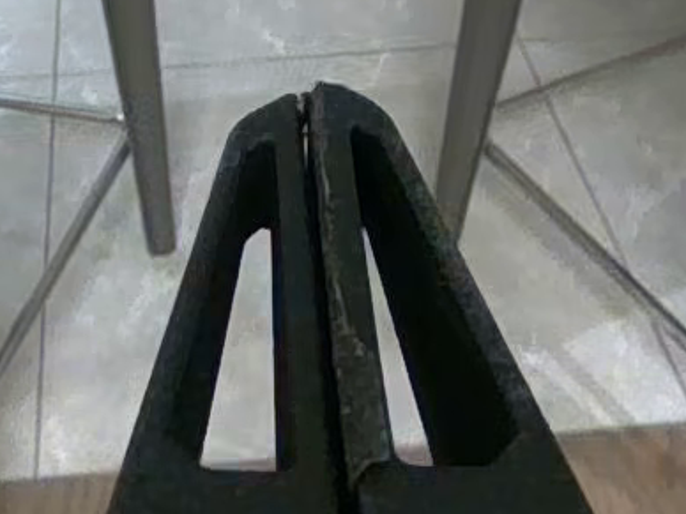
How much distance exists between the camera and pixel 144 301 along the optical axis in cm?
114.5

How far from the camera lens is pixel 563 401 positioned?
1.085 m

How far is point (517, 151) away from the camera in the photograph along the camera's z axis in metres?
1.323

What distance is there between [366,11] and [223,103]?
26.7 centimetres

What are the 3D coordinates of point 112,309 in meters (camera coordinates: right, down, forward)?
(-0.233, 0.052, 1.133)

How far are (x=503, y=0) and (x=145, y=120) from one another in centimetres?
34.0

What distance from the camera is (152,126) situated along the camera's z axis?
1056 millimetres

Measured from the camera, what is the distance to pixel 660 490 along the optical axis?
1024mm

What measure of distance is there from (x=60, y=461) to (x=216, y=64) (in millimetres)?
598

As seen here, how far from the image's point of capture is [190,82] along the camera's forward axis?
139.6cm

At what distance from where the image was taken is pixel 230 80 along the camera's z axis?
1.398 m

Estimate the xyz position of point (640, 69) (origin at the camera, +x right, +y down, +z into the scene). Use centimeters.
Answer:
(36.1, -23.4, 143.9)

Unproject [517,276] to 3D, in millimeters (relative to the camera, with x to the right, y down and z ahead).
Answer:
(172, 17, 1192)

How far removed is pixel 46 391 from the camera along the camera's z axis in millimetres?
1060

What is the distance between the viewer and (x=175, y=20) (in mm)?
1486
